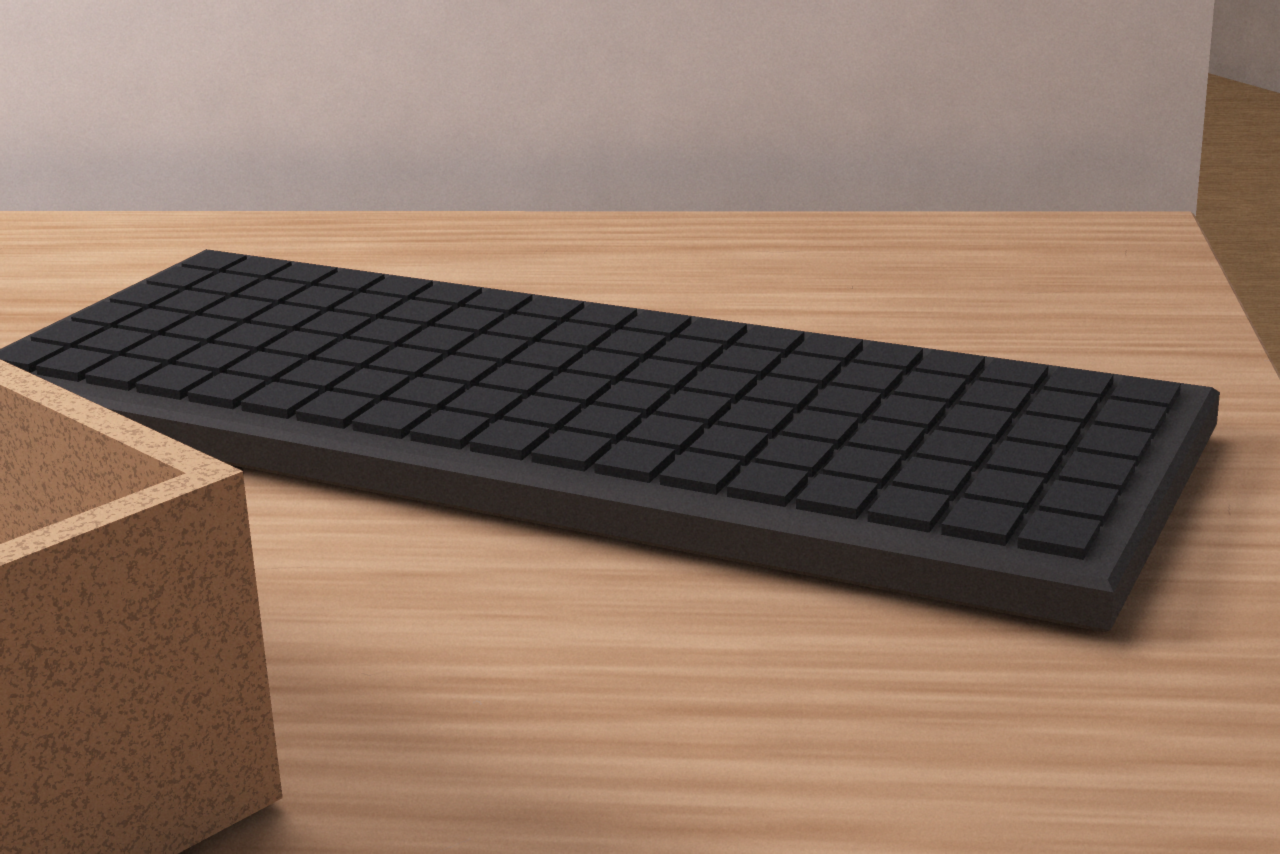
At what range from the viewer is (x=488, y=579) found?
0.500 metres

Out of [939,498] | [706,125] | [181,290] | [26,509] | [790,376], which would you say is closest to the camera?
[26,509]

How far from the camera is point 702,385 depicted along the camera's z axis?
0.563 m

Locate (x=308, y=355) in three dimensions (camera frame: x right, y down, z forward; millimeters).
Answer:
(-101, -22, 595)

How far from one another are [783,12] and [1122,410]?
1.051 feet

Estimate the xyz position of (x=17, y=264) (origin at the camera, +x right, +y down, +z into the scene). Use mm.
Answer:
(-237, -62, 746)

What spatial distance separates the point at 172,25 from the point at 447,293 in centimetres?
26.3

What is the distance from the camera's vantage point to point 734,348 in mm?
589

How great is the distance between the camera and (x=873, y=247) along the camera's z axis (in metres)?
0.734

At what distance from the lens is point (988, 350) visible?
635mm

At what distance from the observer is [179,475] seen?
0.380m

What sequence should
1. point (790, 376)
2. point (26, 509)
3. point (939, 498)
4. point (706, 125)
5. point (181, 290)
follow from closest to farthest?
1. point (26, 509)
2. point (939, 498)
3. point (790, 376)
4. point (181, 290)
5. point (706, 125)

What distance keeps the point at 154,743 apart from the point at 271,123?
505 mm

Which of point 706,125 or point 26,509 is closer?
point 26,509

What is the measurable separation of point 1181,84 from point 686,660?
0.443 meters

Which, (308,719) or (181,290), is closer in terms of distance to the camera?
(308,719)

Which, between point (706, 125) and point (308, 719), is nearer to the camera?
point (308, 719)

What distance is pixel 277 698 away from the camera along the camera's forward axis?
0.449 meters

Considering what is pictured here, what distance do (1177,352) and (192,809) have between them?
14.46 inches

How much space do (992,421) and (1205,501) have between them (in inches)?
2.39

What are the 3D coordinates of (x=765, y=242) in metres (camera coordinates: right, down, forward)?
(0.048, -0.070, 0.744)

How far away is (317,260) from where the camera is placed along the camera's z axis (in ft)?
2.427

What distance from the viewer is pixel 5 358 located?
60.0 centimetres
